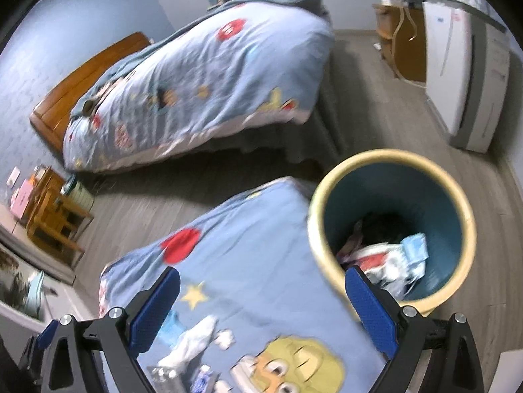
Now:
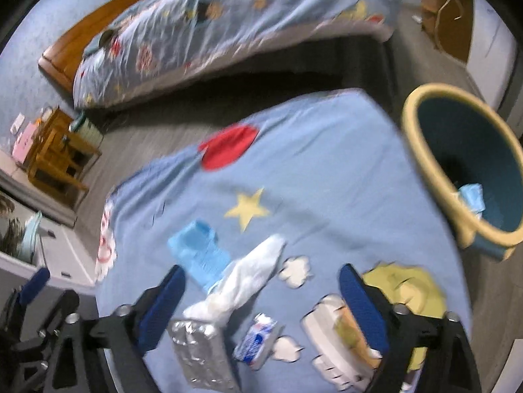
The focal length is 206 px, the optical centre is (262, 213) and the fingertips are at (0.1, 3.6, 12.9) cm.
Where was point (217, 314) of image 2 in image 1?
[175, 364]
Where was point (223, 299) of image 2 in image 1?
[178, 355]
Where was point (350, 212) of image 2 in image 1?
[260, 298]
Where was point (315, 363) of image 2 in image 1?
out of view
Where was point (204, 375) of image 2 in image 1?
out of view
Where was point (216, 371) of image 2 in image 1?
out of view
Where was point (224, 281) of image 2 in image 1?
[179, 344]
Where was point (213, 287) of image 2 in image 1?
[174, 347]
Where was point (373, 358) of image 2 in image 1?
out of view
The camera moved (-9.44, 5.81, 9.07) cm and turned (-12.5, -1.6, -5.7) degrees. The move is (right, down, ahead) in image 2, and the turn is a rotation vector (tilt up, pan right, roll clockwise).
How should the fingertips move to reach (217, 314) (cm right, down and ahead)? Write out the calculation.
Match in image 1: (175, 364)
Lens distortion: too large to triangulate
Estimated depth ≈ 16.8 cm
Right of the camera ≈ -4.0 cm
Down from the camera ≈ 9.1 cm
Offset = (right, down, depth) − fingertips = (-4.0, 9.1, 16.8) − (0.1, 3.6, 12.9) = (-4.1, 5.5, 3.9) cm
Between the fingers? no
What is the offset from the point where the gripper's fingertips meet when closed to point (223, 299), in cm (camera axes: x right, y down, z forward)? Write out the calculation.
Match in image 1: (178, 355)
Lens distortion: too large to triangulate
Estimated depth ≈ 17.3 cm
Right of the camera ≈ -3.5 cm
Down from the camera ≈ 7.8 cm
Offset = (right, down, depth) − fingertips = (-3.5, 7.8, 17.3) − (0.1, 3.6, 12.9) = (-3.6, 4.2, 4.4) cm
Between the fingers? no
